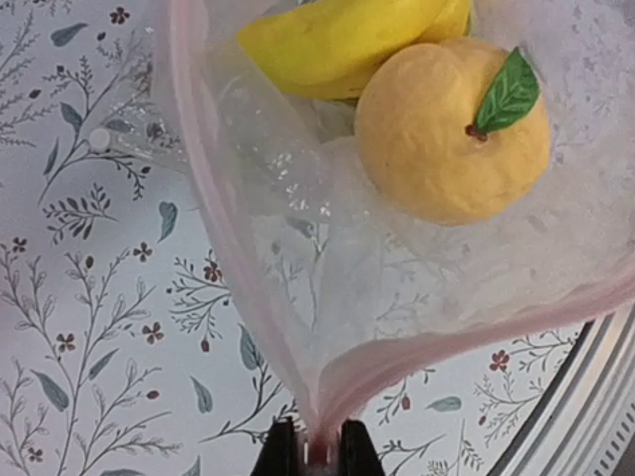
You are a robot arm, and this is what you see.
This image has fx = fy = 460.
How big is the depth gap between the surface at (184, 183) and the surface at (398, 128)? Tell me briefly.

Measured from the camera, the surface at (184, 183) sits behind the surface at (398, 128) by 15.4cm.

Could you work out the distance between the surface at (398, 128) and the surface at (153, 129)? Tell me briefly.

Straight-line distance, the surface at (398, 128) to the surface at (153, 129): 21.7cm.

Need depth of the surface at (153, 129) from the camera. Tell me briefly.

The z-distance from the camera to the surface at (153, 129) is 30.8cm.

